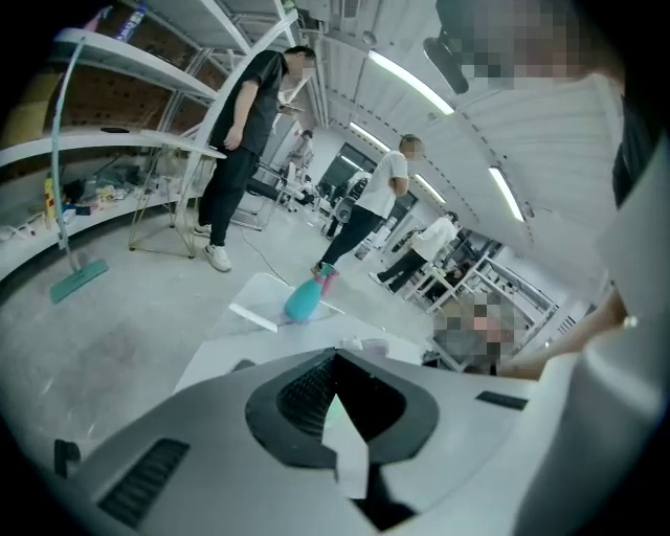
Tell me the distance from the viewpoint to the surface at <259, 230>. Tell me briefly.
Answer:
The depth is 165cm.
distance camera the surface at <295, 287>
Tell me briefly.
Answer:
Somewhere near 127cm.
Which is farther away in this picture, the surface at <217, 313> or the surface at <436, 184>? Tell me briefly.
Answer:
The surface at <436, 184> is deeper.
If I drew a straight line from the surface at <447, 222> to the surface at <259, 230>, how long would it be? Tell me briefly.
Answer:
About 250cm apart.
Which of the surface at <447, 222> and the surface at <310, 216> is the camera farther from? Tell me briefly.
Answer:
It's the surface at <310, 216>.
Does the gap between the lens and the surface at <298, 194> exceed 630cm? Answer yes or no.
Answer:
no
